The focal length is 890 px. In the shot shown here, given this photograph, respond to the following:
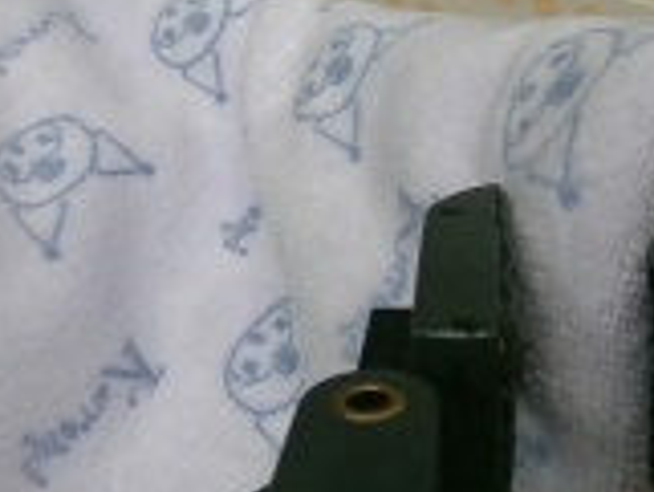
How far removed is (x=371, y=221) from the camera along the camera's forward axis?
13.5cm

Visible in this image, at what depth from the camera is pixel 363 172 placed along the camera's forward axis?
14.2 centimetres

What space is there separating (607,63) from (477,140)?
2.4 centimetres

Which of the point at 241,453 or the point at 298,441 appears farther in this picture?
the point at 241,453

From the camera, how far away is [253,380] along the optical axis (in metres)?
0.143

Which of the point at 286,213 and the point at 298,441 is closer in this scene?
the point at 298,441

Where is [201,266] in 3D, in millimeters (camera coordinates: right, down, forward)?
(-21, 3, 162)

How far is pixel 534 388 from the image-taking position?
9.3 cm

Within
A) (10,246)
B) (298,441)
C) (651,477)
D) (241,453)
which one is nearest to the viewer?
(298,441)

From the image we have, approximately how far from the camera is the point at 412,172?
5.10 inches

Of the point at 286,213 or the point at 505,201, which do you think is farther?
the point at 286,213

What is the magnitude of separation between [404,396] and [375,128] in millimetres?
82

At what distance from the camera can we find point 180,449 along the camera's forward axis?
0.139m

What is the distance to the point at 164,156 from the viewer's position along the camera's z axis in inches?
6.89

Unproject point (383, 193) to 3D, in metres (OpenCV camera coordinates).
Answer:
(0.009, -0.008, 0.136)

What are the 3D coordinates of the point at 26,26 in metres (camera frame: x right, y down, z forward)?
(-0.059, -0.045, 0.190)

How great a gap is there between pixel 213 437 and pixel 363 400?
0.073 m

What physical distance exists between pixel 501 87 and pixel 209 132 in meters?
0.071

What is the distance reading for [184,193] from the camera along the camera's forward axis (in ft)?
0.561

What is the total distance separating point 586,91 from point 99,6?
126mm

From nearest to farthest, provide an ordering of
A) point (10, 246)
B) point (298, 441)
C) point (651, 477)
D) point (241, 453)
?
point (298, 441) < point (651, 477) < point (241, 453) < point (10, 246)

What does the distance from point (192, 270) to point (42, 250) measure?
26 mm

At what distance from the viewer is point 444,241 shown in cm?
9.1
